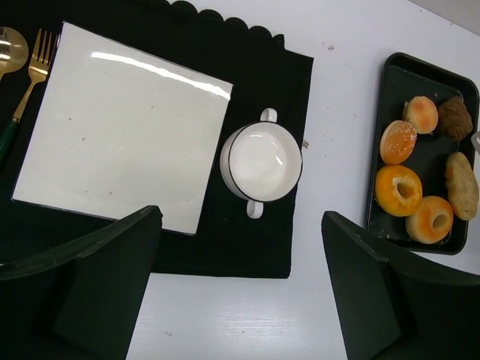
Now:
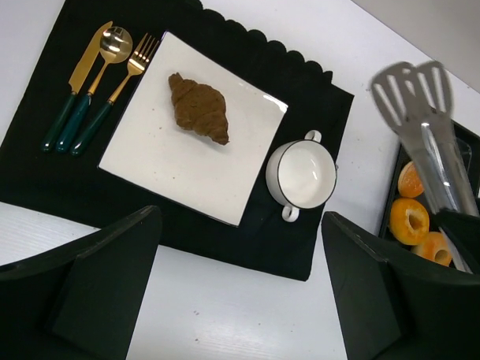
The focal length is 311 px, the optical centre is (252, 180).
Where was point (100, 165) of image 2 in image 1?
[15, 196]
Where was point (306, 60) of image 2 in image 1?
[249, 26]
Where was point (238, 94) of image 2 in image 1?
[170, 83]
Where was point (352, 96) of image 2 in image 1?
[311, 59]
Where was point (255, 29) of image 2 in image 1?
[181, 0]
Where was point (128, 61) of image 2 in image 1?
[29, 68]
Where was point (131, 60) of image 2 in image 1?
[31, 65]
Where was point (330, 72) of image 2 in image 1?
[281, 36]
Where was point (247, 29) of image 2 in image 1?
[171, 2]
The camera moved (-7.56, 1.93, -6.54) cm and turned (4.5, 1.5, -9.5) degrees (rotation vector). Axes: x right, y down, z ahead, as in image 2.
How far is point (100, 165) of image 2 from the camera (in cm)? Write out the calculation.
In image 1: (15, 196)
Lens distortion: small
Without the rotation = (15, 196) rotated by (-4.5, -1.5, 9.5) degrees = (0, 180)
Parallax in x = 0 − 100 = -100 px
Pixels from centre = 0 − 252 = -252 px
Depth = (focal length × move right − pixels from centre × move ahead) / parallax = (311 × (-7.56) − (-252) × (-6.54)) / (-100) = (-2351.16 − 1648.08) / (-100) = -3999.24 / (-100) = 40.0 cm
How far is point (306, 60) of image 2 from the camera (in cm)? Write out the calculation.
In image 1: (249, 26)
Lens distortion: small
Without the rotation = (249, 26) rotated by (-4.5, -1.5, 9.5) degrees = (264, 56)
Parallax in x = 264 − 306 = -42 px
Pixels from centre = 264 − 252 = 12 px
Depth = (focal length × move right − pixels from centre × move ahead) / parallax = (311 × (-7.56) − 12 × (-6.54)) / (-42) = (-2351.16 − (-78.48)) / (-42) = -2272.68 / (-42) = 54.1 cm
